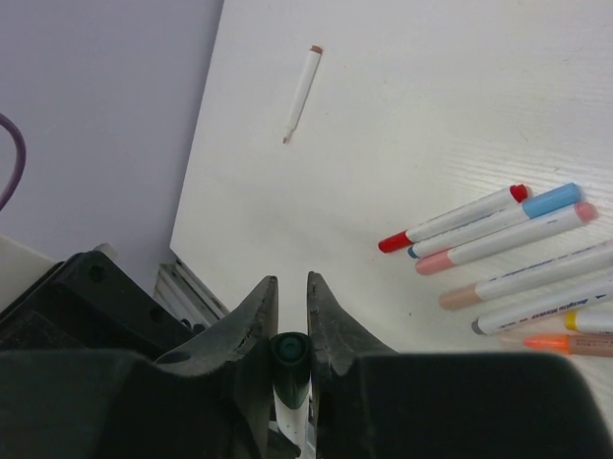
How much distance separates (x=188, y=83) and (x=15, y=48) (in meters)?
0.235

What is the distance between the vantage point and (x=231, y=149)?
0.566 meters

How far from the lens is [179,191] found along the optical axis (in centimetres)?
70.7

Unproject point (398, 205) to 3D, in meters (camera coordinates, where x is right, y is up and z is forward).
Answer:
(0.079, 0.020, 0.333)

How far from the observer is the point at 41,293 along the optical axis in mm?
158

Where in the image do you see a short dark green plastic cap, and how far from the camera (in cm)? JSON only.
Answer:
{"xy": [290, 351], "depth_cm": 11.4}

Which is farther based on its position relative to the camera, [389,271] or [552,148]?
[389,271]

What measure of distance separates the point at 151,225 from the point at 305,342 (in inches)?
25.49

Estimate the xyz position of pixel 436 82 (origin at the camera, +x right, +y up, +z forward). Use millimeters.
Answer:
(106, 120, 316)

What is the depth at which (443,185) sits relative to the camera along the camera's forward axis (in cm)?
30.3

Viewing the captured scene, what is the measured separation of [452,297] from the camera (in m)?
0.284

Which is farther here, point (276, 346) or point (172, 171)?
point (172, 171)

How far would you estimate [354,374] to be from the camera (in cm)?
3.8

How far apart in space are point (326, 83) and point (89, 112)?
15.11 inches

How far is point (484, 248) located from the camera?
269 millimetres

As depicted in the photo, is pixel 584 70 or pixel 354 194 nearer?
pixel 584 70

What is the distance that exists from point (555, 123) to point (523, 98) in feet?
0.095

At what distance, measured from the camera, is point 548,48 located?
0.832 feet
